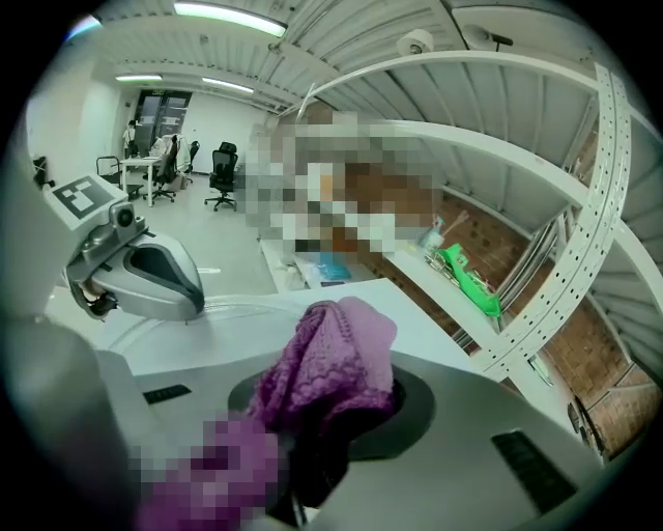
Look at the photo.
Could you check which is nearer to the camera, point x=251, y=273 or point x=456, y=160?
point x=456, y=160
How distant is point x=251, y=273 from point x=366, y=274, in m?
1.2
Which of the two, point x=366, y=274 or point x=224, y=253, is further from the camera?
point x=224, y=253
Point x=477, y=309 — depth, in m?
0.3
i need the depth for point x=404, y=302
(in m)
0.3
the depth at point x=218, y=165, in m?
2.2
